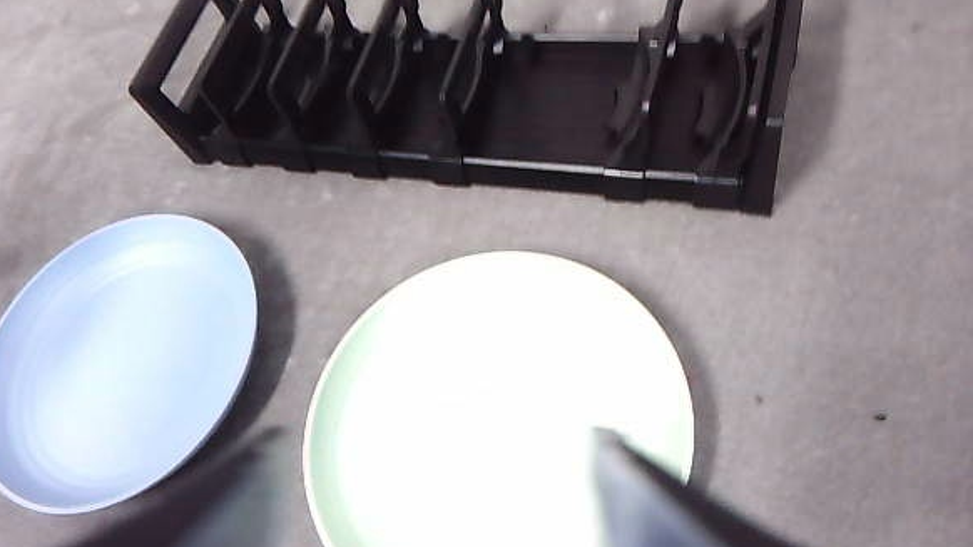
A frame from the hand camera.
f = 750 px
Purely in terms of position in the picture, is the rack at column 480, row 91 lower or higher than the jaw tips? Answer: higher
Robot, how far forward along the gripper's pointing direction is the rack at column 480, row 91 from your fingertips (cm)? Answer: 40.4
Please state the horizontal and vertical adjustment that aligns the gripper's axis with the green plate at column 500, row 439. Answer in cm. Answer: right by 2.6 / down by 14.3
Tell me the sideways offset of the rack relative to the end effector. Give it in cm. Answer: right by 1.9
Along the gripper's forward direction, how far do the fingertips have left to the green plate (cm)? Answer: 24.2
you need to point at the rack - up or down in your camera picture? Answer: up
